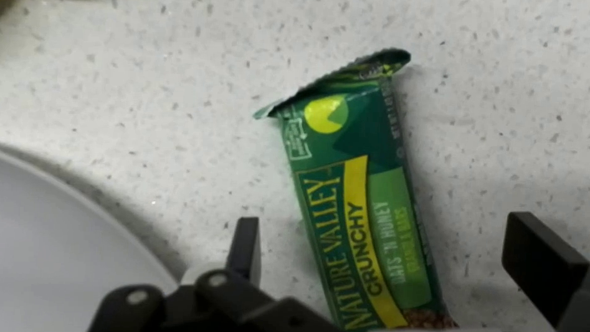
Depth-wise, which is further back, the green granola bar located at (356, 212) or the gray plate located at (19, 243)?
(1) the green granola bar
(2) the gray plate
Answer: 2
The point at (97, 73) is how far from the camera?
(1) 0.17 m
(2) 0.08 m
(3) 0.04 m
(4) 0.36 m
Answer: 1
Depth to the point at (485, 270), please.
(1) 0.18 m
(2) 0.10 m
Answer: 1
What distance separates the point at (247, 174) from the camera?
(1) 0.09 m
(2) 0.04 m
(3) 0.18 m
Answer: 3
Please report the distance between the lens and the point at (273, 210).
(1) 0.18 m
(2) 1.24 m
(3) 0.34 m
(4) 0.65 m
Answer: 1
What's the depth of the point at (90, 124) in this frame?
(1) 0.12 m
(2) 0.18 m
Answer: 2
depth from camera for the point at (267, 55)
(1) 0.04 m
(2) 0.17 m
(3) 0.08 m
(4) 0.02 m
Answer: 2
